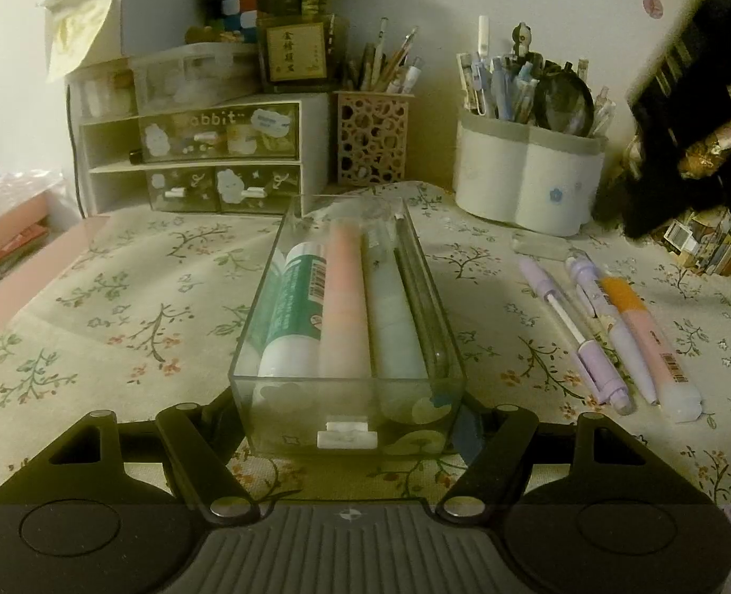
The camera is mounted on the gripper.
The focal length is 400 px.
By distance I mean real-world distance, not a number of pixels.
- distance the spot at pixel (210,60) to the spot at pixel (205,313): 19.8 cm
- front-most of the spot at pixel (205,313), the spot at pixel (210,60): The spot at pixel (205,313)
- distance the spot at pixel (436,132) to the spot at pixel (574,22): 21.9 cm
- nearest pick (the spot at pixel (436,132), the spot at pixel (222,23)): The spot at pixel (222,23)
